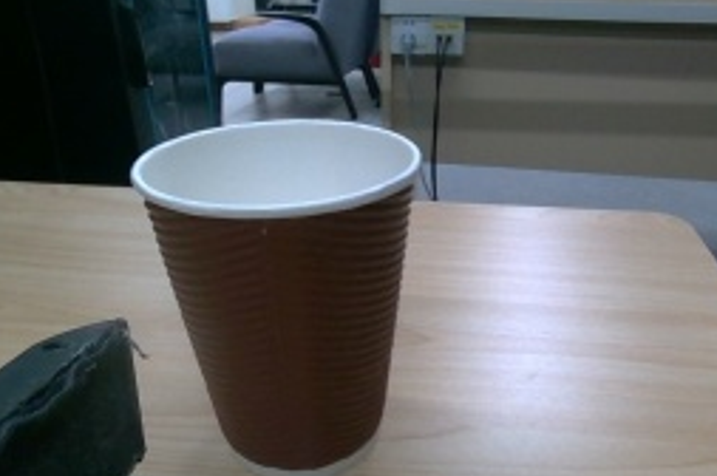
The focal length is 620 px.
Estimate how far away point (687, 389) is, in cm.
26.5
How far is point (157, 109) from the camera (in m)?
1.717
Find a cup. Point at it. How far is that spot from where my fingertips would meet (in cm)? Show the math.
Where the fingertips would meet: at (438, 341), depth ≈ 11.2 cm
Cup: at (304, 279), depth ≈ 16.7 cm
Forward = object depth − fingertip depth = 16.7 − 11.2 = 5.5 cm
Right of the fingertips ≈ -3.2 cm
Down from the fingertips ≈ -1.4 cm
Straight-line distance = √(forward² + right² + down²) = √(5.5² + (-3.2)² + (-1.4)²) = 6.5 cm
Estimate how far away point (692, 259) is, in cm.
37.6
